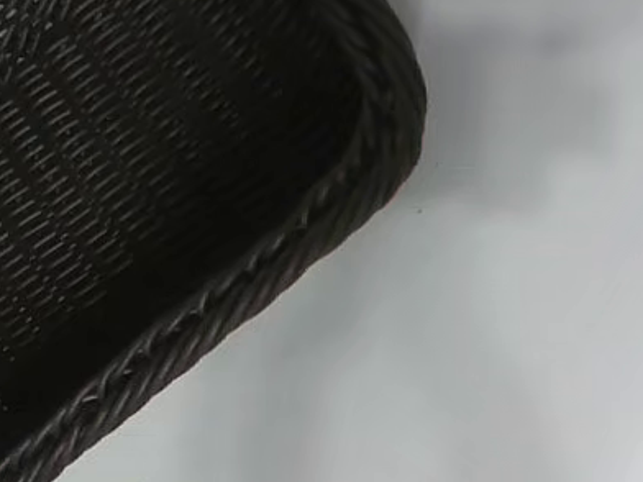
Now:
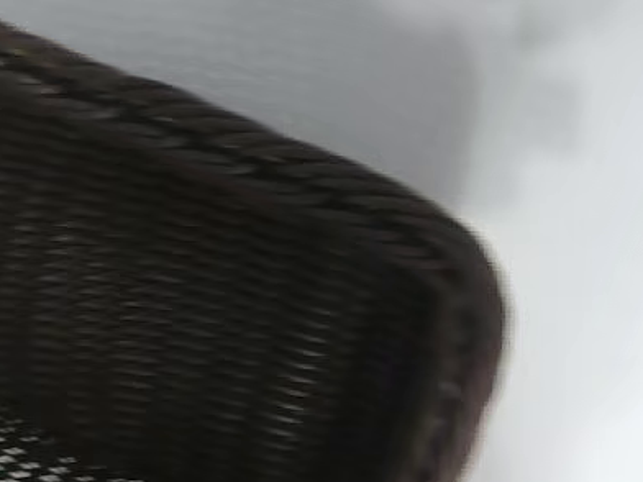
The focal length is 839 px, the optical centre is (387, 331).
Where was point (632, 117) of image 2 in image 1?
out of view
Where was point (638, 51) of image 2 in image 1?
out of view
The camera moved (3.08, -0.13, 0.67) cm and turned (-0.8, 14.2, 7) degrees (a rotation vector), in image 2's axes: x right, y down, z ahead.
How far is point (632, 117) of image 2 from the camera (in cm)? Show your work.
In image 1: out of view, so can't triangulate
Depth by eye ≈ 28.8 cm
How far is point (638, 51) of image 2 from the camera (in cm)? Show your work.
In image 1: out of view, so can't triangulate
Depth by eye ≈ 28.6 cm
